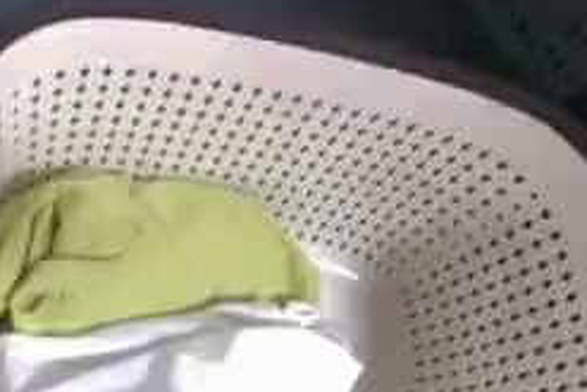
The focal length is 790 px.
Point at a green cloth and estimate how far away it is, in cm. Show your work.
Location: (137, 245)
Edges: (140, 175), (140, 319)
Size in pixels = 319 − 175 = 144 px
Actual size ≈ 9.1 cm
Distance = focal length × actual size ÷ size in pixels = 790 × 9.1 ÷ 144 = 49.9 cm
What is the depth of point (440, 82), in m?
0.43
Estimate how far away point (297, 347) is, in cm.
45.4
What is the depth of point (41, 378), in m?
0.41
